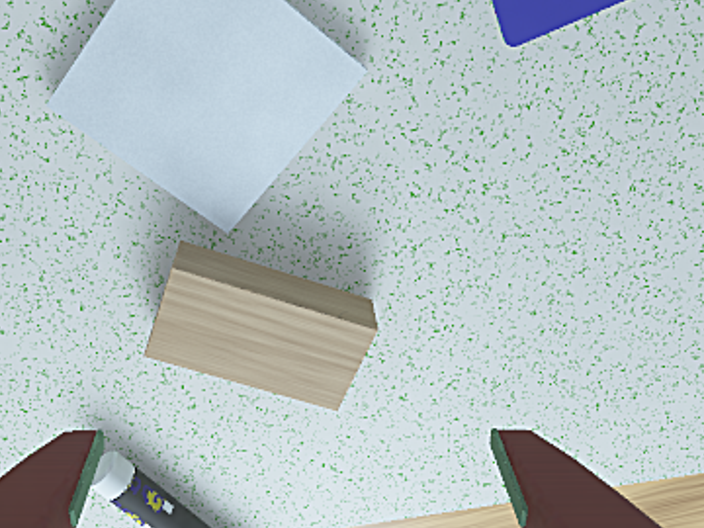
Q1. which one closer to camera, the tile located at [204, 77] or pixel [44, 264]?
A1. tile located at [204, 77]

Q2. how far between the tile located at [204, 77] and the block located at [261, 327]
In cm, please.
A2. 7.7

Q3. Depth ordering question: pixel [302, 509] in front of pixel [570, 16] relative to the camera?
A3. no

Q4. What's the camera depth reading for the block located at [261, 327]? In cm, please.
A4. 20.6

